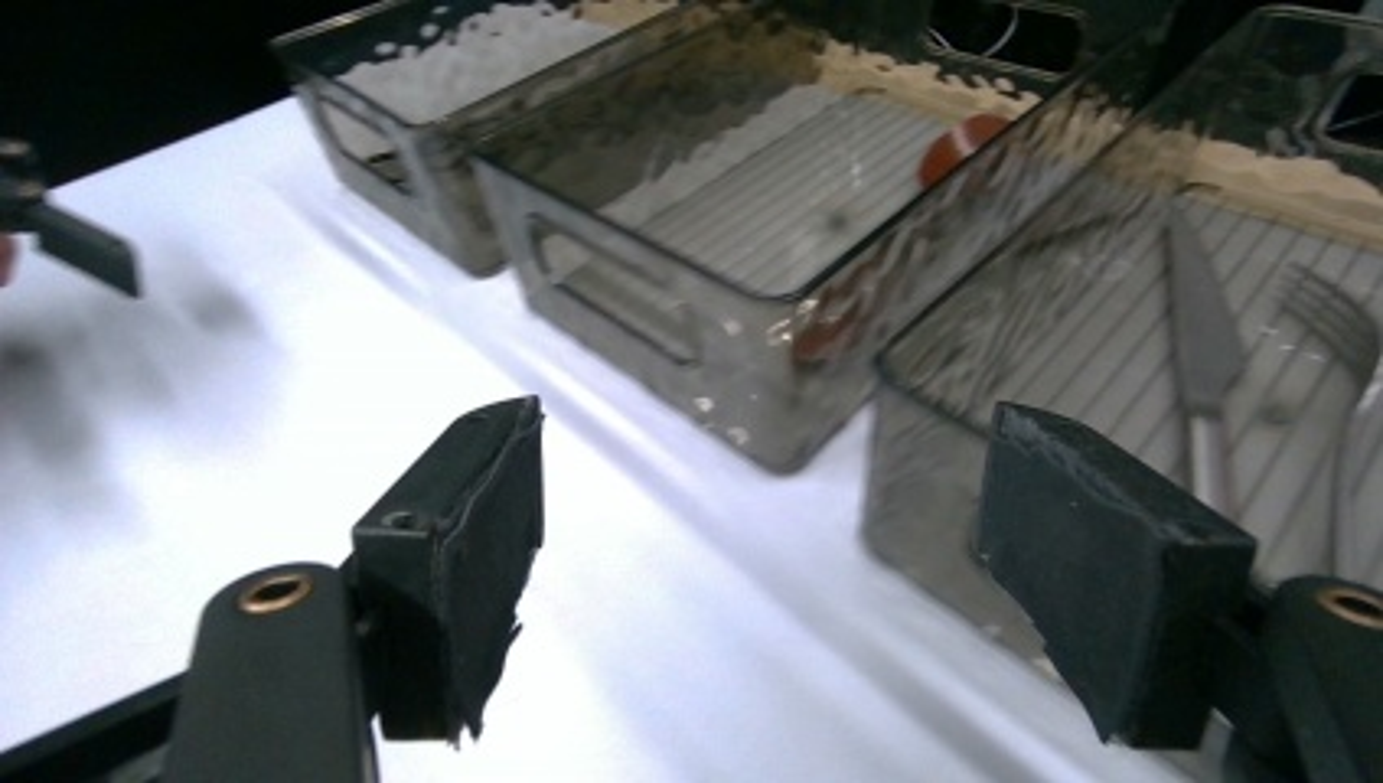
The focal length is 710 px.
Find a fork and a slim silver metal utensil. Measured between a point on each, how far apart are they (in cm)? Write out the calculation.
Fork: pixel (1332, 314), depth ~ 25.9 cm
Slim silver metal utensil: pixel (1208, 347), depth ~ 25.2 cm
Gap across the image ~ 5.2 cm
Depth gap = 25.9 - 25.2 = 0.7 cm
Distance = sqrt(gap across the image**2 + depth gap**2) = sqrt(5.2**2 + 0.7**2) = 5.2 cm
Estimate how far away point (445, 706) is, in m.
0.068
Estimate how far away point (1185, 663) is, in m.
0.067
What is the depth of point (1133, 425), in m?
0.234
